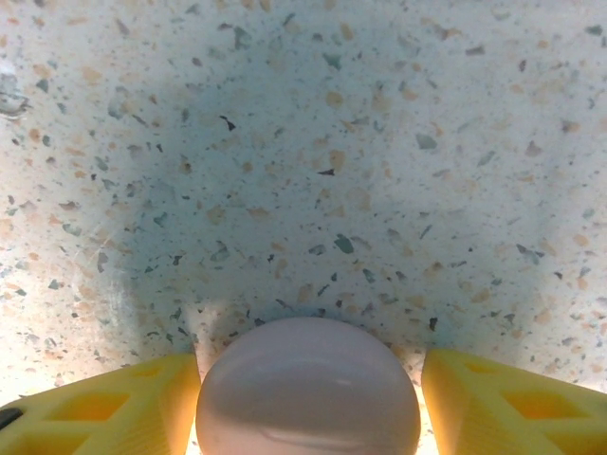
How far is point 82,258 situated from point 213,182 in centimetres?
3.6

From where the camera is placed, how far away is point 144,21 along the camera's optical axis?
66 mm

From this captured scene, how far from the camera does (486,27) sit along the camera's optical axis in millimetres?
65

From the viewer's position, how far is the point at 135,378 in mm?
75

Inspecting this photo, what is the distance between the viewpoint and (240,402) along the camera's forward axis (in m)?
0.078

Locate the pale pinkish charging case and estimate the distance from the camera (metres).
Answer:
[309,394], 0.076 metres

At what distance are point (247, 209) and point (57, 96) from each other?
42 millimetres

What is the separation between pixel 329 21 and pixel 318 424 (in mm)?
79

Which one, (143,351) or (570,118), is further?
(143,351)

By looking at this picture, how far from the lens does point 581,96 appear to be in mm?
69

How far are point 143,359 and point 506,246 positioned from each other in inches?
3.54

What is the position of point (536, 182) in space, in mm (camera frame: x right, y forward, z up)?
(47, 75, 10)

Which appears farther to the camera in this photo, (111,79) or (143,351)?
(143,351)

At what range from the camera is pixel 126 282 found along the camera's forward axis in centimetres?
8.5

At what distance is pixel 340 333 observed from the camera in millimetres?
80

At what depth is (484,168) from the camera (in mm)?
74

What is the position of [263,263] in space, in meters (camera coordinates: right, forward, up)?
(-0.009, 0.082, -0.007)
